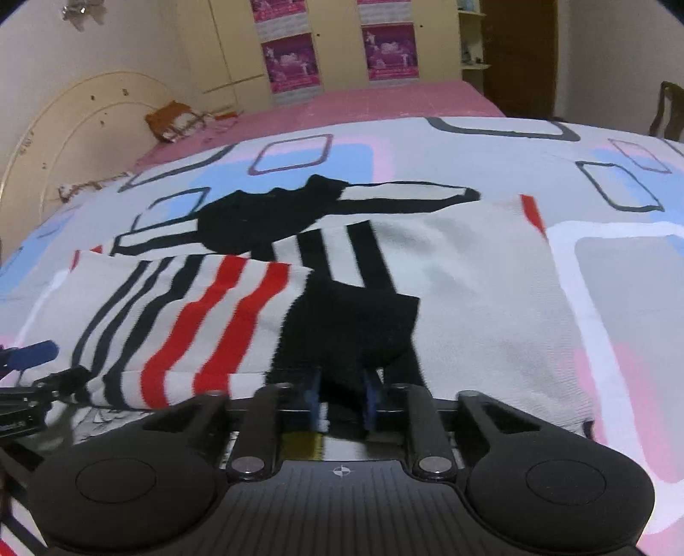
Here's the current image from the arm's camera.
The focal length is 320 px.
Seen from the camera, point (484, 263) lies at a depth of 204mm.
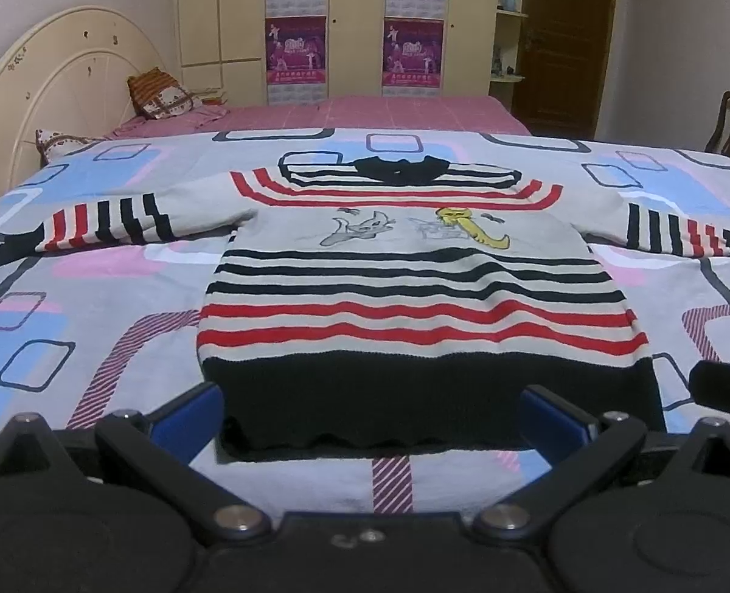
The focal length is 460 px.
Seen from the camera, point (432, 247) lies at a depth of 489mm.
